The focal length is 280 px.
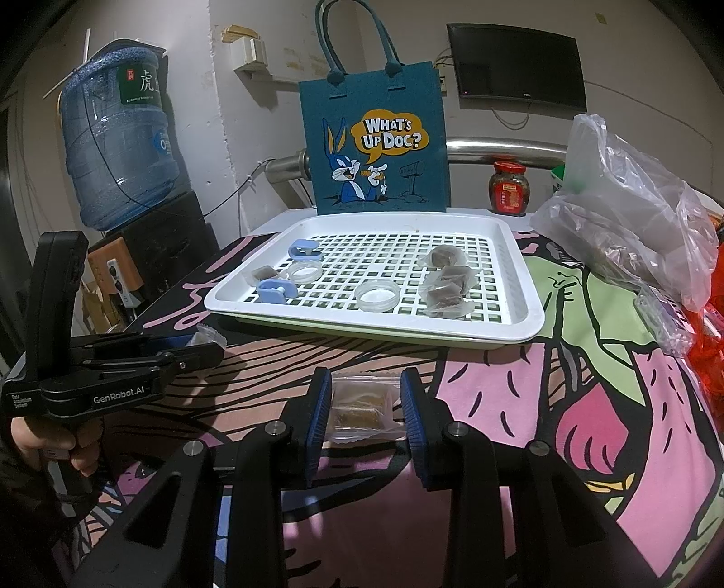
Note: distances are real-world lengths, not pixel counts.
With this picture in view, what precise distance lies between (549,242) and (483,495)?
40.4cm

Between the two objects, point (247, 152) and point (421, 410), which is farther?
point (247, 152)

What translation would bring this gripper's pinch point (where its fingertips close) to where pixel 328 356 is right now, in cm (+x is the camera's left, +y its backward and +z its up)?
(3.0, -9.5, -0.6)

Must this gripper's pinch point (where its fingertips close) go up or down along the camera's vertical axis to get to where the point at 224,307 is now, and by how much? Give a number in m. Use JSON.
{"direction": "up", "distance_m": 0.033}

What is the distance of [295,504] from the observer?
124 mm

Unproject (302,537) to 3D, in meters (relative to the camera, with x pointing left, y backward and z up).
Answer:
(0.033, -0.106, -0.124)

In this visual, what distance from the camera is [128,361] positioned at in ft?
0.41

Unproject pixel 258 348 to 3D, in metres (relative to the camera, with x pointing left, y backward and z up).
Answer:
(0.098, -0.242, -0.041)

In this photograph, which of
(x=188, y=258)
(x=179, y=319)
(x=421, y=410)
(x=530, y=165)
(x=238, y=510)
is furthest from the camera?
(x=188, y=258)

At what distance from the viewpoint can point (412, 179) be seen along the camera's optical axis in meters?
0.46

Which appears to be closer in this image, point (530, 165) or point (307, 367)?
point (307, 367)

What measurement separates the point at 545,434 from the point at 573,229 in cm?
28.5

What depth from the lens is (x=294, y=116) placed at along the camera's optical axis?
677 mm

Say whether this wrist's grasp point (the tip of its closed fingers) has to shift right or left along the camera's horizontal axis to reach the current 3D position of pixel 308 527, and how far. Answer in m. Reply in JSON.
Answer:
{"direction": "left", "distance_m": 0.031}

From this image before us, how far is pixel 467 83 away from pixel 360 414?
1.64 metres

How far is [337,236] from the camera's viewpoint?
41.2cm

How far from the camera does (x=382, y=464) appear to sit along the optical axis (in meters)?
0.14

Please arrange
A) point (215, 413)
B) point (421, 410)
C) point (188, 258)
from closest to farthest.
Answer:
point (421, 410) < point (215, 413) < point (188, 258)

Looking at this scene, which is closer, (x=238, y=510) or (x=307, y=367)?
(x=238, y=510)

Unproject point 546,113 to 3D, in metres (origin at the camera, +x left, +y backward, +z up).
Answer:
(-1.015, -1.016, 1.058)

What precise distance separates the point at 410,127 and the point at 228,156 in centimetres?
38.2

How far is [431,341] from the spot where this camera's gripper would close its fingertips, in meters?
0.09

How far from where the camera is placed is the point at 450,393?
177mm

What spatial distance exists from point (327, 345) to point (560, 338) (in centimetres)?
20.5

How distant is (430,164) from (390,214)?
137mm

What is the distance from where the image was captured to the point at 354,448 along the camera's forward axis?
0.502ft

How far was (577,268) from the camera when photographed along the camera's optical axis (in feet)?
0.89
